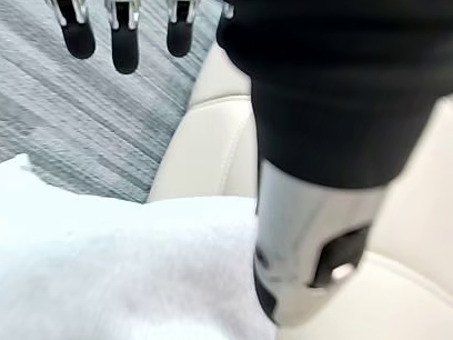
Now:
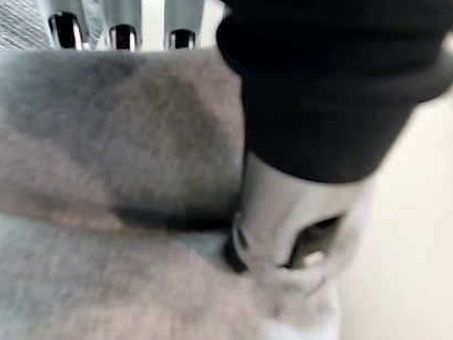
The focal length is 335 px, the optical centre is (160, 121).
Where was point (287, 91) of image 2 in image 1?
on the gripper
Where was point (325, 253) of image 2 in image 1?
on the gripper
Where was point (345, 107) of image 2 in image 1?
on the gripper
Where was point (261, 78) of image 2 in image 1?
on the gripper
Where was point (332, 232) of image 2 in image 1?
on the gripper
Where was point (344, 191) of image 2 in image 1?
on the gripper
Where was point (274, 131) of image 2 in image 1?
on the gripper
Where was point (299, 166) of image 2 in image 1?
on the gripper
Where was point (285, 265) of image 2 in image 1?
on the gripper
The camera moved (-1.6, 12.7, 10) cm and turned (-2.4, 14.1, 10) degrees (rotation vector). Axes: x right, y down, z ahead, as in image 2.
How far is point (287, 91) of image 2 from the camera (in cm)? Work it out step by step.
In image 1: it moves with the camera, so can't triangulate
Estimated depth ≈ 6.4 cm
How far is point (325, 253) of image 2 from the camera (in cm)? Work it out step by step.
In image 1: it moves with the camera, so can't triangulate
Estimated depth ≈ 9.3 cm
